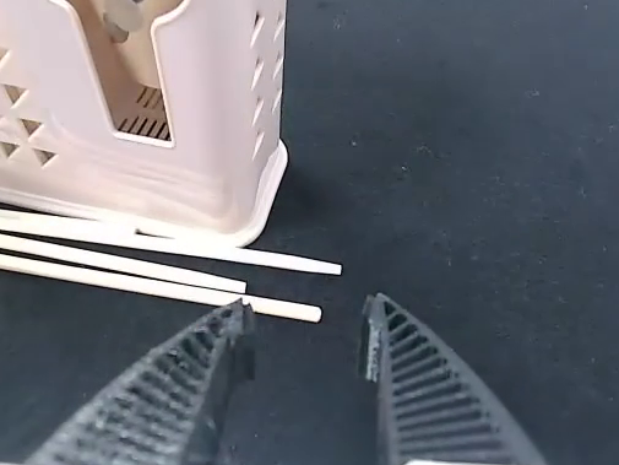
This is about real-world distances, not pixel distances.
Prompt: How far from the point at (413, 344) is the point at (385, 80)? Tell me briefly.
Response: Estimated: 7.5 inches.

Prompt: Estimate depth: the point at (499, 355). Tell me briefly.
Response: 7.9 inches or so.

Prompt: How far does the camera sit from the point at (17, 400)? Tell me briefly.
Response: Close to 7.3 inches.

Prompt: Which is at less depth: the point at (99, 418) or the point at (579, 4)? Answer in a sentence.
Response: The nearer one is the point at (99, 418).

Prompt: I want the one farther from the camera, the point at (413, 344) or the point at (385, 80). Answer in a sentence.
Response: It would be the point at (385, 80).

